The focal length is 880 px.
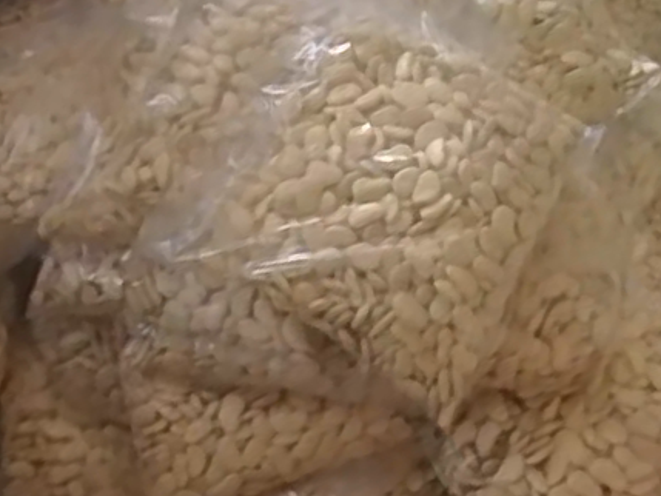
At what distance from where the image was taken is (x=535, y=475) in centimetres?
57.1

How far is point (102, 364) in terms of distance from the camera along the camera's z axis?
0.659m

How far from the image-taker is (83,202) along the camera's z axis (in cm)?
60.5

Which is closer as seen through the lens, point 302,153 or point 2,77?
point 302,153

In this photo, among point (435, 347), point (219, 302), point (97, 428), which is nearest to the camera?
point (435, 347)

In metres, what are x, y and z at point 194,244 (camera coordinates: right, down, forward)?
(-0.079, -0.003, 0.522)

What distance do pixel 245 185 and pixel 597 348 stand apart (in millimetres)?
251

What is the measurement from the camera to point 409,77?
0.583m

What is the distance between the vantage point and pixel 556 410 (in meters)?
0.595

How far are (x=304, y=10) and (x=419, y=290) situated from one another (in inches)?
8.92

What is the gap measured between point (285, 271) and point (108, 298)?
0.504 ft

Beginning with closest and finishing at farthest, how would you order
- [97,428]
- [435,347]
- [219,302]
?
[435,347] → [219,302] → [97,428]

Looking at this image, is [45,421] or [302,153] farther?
[45,421]

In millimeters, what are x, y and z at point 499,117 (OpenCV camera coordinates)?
(109, -84, 558)

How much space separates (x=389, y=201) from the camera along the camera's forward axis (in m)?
0.529

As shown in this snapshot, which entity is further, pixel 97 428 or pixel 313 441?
pixel 97 428

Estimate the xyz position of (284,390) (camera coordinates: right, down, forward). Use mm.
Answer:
(-31, 97, 610)

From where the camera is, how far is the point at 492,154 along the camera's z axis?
0.544m

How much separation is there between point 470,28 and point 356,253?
24.6 centimetres

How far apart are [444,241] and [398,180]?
4.8cm

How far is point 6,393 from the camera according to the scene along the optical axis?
691mm

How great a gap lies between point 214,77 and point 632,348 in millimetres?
343

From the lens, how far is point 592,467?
0.566m
